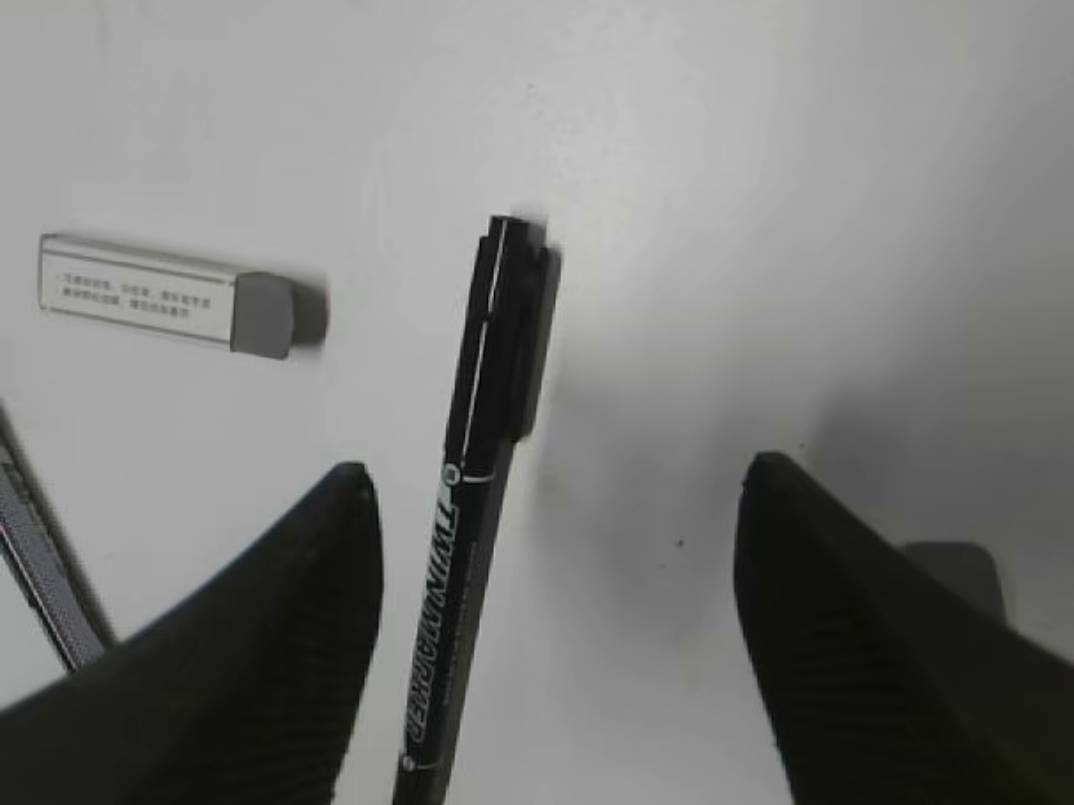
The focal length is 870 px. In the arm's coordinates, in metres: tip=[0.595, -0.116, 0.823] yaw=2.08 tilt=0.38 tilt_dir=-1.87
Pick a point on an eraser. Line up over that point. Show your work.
Eraser: pixel (168, 291)
Where the gripper would land: (617, 450)
Offset right in the picture ≈ -0.086 m
Offset up in the picture ≈ 0.029 m
Picture right, in the arm's axes = (cos(yaw), sin(yaw)) = (cos(2.08), sin(2.08)) = (-0.487, 0.873)
Picture up, in the arm's axes = (-sin(yaw), cos(yaw)) = (-0.873, -0.487)
Move = offset right × picture right + offset up × picture up = -0.086 × (-0.487, 0.873) + 0.029 × (-0.873, -0.487) = (0.017, -0.089) m
Target = tip + move = (0.595, -0.116) + (0.017, -0.089) = (0.612, -0.205) m
Length of the move = √(0.017² + (-0.089)²) = 0.091 m
Lined up before the move (within 0.02 m)? 0.091 ≥ 0.02, so no
